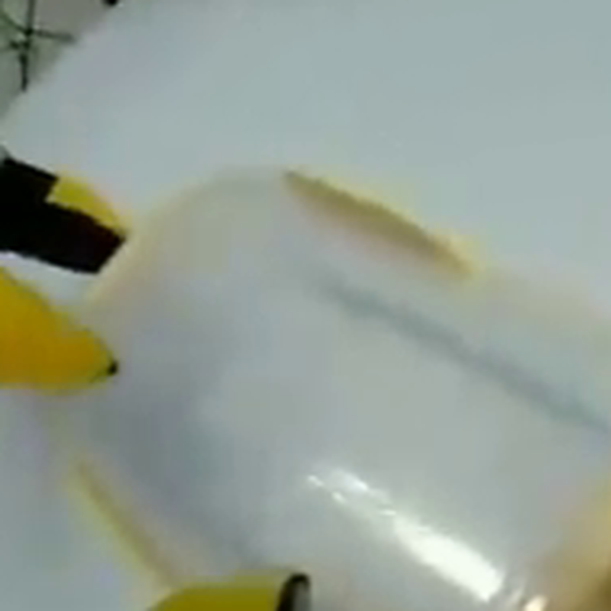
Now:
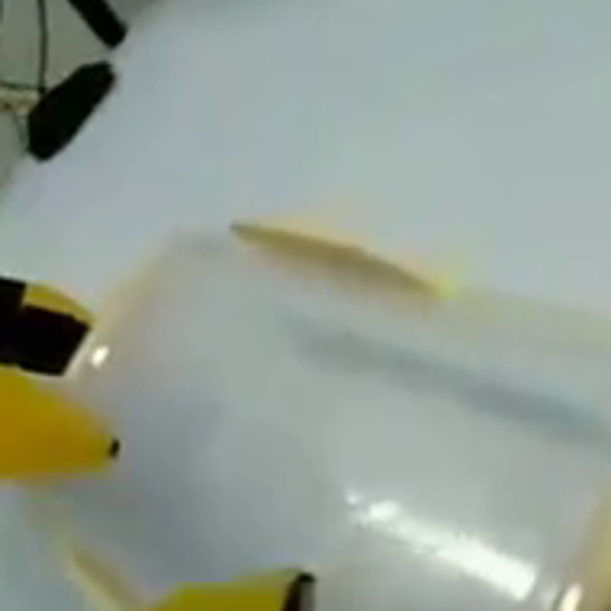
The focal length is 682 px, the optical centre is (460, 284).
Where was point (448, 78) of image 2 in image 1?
[332, 112]
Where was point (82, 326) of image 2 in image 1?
moved
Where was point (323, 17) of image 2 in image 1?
[261, 26]
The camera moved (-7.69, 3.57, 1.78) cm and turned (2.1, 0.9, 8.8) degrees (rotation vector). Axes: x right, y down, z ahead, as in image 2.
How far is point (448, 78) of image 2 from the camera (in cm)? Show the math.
Same point in image 1: (332, 112)
Lens distortion: too large to triangulate
Depth by eye ≈ 32.1 cm
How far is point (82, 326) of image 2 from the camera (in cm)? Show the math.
Same point in image 1: it moved, so can't triangulate
Depth by eye ≈ 20.2 cm
